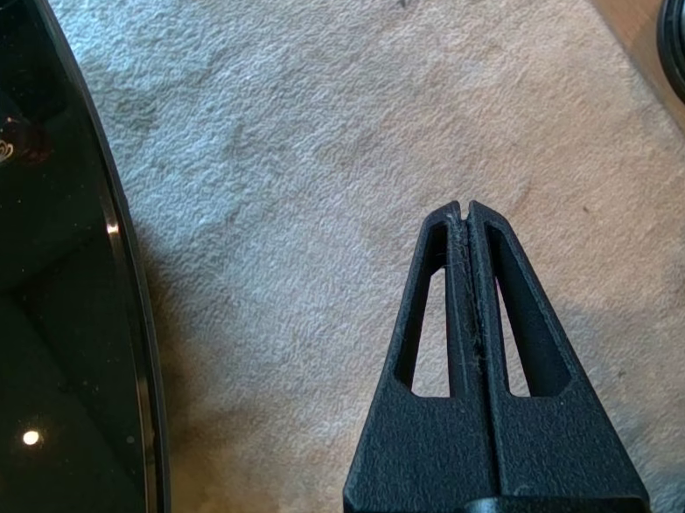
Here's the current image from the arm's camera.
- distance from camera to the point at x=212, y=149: 664 mm
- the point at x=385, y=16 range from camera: 649 mm
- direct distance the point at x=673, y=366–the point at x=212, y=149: 572 mm
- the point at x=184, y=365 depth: 657 mm
